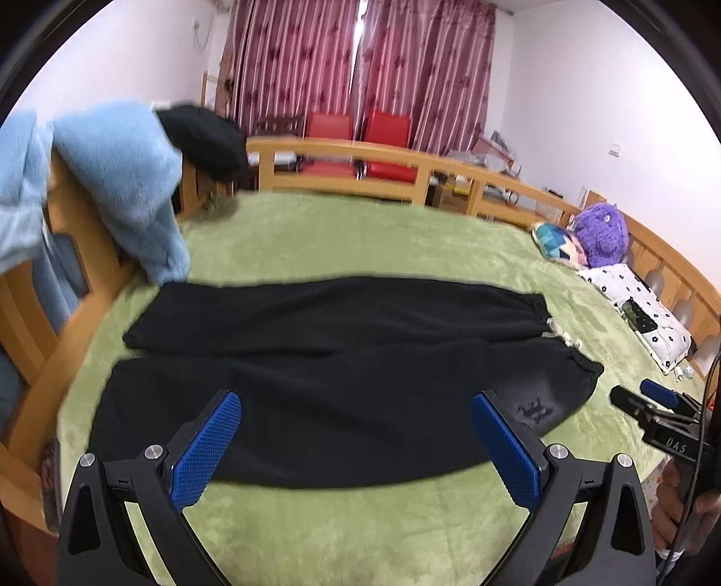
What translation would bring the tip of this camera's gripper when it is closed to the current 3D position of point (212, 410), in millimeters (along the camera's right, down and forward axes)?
(-55, 3, -38)

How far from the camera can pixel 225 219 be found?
84.8cm

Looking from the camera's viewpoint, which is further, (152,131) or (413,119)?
(413,119)

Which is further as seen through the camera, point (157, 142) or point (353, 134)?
point (353, 134)

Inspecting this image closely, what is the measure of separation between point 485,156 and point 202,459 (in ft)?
7.894

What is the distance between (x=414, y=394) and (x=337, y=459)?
0.141 meters

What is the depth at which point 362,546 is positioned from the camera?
21.9 centimetres

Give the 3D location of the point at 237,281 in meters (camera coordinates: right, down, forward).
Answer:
(-0.261, -0.069, 0.573)

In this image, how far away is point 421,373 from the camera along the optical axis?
1.303 ft

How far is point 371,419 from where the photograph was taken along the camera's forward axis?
1.101ft

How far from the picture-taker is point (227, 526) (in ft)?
0.691

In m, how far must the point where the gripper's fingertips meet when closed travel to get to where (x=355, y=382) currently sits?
0.241

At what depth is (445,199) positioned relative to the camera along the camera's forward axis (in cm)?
180.3

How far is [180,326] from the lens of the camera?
421mm

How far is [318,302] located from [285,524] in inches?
15.15

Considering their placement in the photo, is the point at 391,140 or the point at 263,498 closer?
the point at 263,498

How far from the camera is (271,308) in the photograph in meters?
0.487

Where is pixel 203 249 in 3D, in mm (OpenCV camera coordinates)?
(-423, -177, 672)

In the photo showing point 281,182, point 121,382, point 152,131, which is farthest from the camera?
point 281,182

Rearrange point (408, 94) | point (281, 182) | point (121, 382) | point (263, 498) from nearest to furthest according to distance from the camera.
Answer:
point (263, 498) < point (121, 382) < point (281, 182) < point (408, 94)

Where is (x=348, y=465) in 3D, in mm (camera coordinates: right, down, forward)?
(-9, 179, 293)

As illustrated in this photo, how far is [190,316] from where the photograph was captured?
17.52 inches

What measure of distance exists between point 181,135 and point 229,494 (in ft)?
2.604

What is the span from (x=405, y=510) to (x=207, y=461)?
0.272m

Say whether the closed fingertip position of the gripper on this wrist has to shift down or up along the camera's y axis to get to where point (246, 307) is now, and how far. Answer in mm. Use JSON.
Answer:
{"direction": "up", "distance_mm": 46}

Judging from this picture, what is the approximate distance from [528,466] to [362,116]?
2466mm

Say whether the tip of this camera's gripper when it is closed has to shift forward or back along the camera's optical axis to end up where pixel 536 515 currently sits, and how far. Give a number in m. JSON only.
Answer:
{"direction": "back", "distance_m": 0.086}
